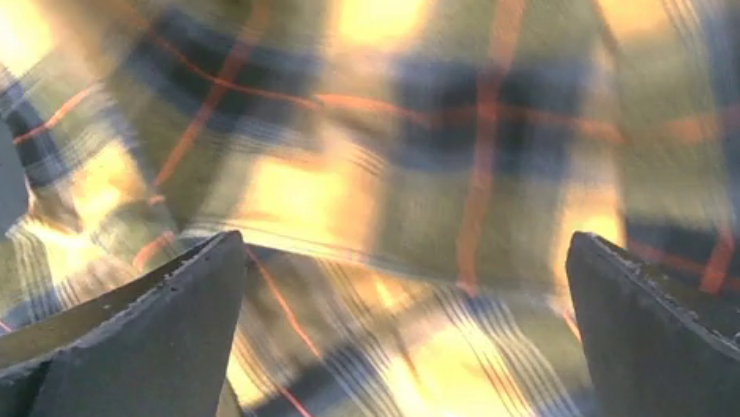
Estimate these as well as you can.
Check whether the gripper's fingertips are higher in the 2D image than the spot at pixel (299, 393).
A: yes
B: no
A
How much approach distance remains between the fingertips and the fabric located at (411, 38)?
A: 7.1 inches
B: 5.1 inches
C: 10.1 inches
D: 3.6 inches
B
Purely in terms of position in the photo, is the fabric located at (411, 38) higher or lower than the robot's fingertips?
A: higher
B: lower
A
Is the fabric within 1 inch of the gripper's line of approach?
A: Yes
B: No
B
